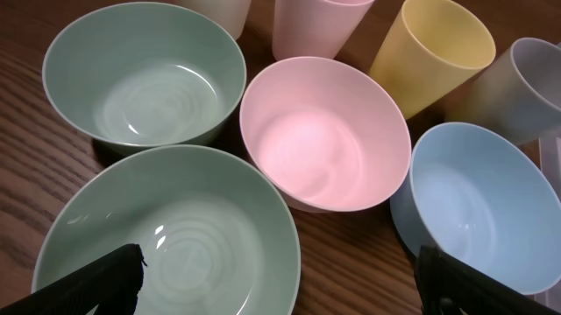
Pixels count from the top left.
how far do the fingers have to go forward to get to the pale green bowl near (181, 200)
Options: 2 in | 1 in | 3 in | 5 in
3 in
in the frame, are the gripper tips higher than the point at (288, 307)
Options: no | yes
yes
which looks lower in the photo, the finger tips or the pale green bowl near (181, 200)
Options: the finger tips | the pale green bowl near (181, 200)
the finger tips
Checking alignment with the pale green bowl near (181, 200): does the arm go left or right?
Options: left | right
left
